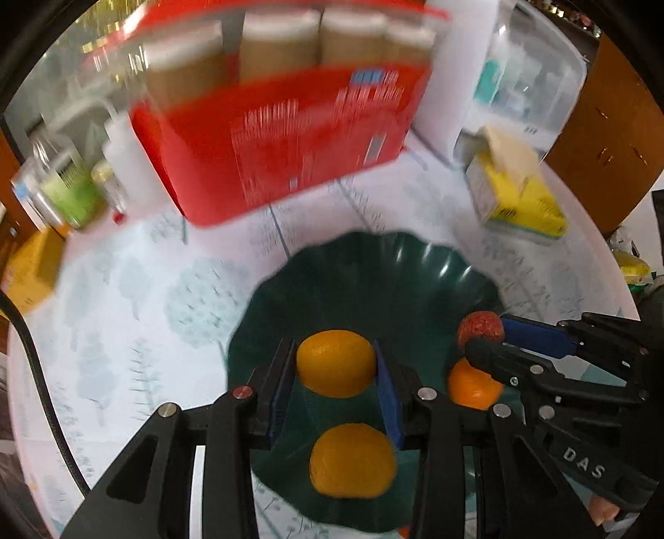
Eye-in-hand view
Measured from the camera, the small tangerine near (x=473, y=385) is 5.8 inches away.
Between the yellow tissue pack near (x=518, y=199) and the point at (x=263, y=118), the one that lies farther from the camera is the yellow tissue pack near (x=518, y=199).
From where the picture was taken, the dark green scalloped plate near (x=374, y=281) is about 8.4 inches away.
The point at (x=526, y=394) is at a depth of 3.0 inches.
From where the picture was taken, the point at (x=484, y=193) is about 10.0 inches away.
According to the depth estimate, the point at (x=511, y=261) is 9.6 inches from the camera.
